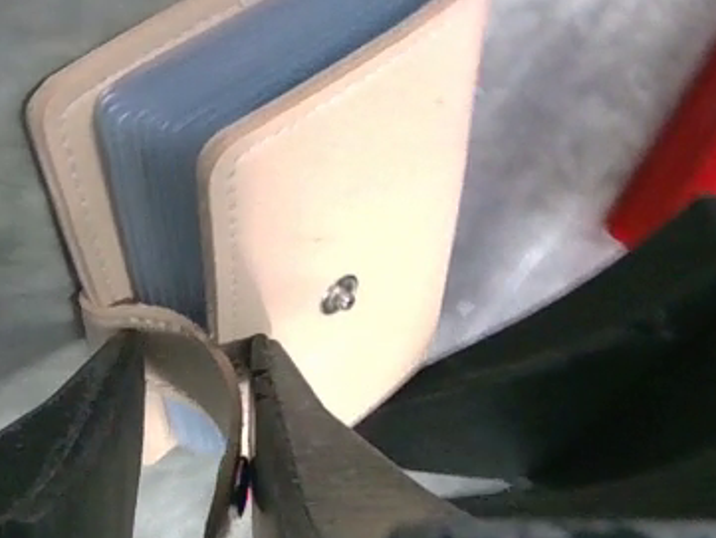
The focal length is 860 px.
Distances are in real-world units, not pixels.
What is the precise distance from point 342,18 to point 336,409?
8.9 centimetres

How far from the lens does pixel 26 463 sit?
0.279 feet

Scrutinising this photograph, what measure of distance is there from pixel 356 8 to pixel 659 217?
0.24m

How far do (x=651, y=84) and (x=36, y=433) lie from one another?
27.0cm

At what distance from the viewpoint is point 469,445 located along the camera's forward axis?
0.23m

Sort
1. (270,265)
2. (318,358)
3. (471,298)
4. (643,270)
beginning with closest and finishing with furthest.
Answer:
1. (270,265)
2. (318,358)
3. (643,270)
4. (471,298)

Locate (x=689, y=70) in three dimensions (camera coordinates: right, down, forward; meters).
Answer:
(0.121, -0.074, 0.337)

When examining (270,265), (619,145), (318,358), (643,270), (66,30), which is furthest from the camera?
(619,145)

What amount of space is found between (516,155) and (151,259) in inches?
5.80

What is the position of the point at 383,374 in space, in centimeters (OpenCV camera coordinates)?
(0.5, 2.3, 19.5)

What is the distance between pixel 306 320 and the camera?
0.15 metres

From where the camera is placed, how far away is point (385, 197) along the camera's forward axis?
0.494ft

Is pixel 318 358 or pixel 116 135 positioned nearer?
pixel 116 135

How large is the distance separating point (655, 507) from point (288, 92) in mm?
110

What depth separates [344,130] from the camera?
5.10 inches

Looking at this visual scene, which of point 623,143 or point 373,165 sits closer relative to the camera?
point 373,165

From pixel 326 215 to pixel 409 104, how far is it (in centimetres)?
2.2

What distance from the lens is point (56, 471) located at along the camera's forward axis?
0.08 metres

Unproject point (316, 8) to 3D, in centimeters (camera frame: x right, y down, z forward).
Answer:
(-0.7, -4.0, 13.2)

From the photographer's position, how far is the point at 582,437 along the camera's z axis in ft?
0.75

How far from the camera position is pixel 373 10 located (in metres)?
0.14

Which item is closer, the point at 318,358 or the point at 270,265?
the point at 270,265

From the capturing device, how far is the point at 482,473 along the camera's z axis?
0.24 m
